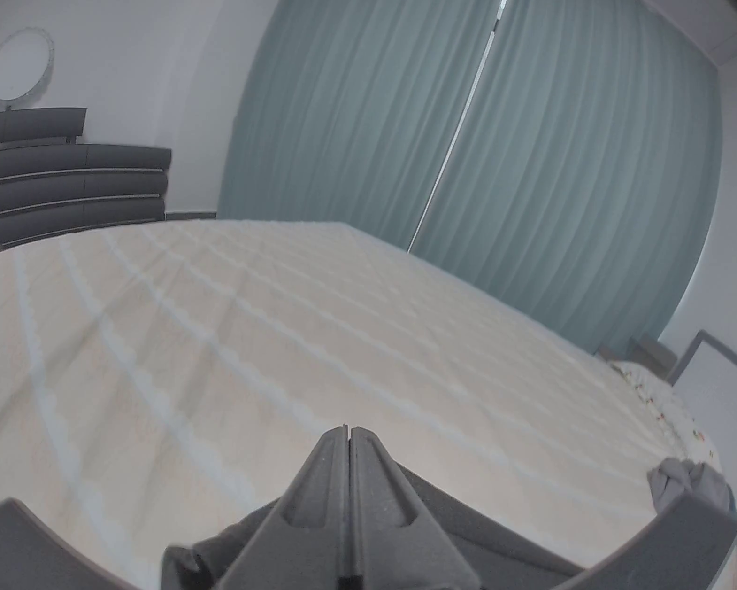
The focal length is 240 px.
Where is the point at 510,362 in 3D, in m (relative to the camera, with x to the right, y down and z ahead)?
(0.283, 0.129, 0.437)

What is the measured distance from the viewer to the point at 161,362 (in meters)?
0.155

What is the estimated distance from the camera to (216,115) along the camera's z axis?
1394 mm

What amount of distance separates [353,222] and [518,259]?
37.63 inches

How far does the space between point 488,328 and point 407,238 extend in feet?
2.956

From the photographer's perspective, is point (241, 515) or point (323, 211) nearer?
point (241, 515)

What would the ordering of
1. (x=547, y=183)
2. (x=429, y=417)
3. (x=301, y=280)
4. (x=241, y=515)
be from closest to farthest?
(x=241, y=515)
(x=429, y=417)
(x=301, y=280)
(x=547, y=183)

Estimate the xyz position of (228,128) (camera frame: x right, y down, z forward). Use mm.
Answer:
(-1083, -1352, 1535)

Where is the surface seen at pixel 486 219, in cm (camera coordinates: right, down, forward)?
(62.2, -39.8, 120.4)

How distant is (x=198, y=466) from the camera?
0.354 ft

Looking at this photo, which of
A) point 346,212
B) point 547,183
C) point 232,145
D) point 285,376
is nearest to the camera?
point 285,376

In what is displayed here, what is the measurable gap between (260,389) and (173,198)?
206.0cm

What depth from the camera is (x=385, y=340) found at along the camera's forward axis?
13.14 inches

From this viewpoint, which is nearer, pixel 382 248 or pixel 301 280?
pixel 301 280

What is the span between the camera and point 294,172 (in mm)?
1503

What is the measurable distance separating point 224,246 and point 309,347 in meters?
0.296

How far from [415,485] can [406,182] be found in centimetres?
142.3

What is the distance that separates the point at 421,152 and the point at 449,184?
23.0 cm

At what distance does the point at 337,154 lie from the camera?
1379 millimetres

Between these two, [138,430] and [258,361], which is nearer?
[138,430]

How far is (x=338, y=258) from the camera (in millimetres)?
599

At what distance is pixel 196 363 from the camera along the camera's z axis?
0.173 meters

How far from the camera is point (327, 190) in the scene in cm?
145.9
